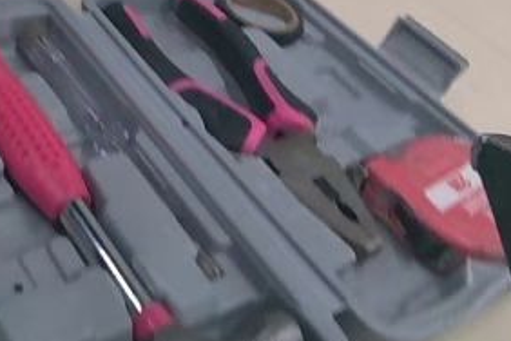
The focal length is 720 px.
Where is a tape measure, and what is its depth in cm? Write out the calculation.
Position in the image: (423, 187)
Edge pixels: (408, 144), (449, 271)
Span in pixels = sqrt((449 - 408)^2 + (271 - 144)^2) = 133 px
Real span: about 5.1 cm
Depth = focal length * real span / span in pixels = 720 * 5.1 / 133 = 27.6 cm
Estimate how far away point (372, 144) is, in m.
0.29
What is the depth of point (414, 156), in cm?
27.1
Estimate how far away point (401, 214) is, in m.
0.26
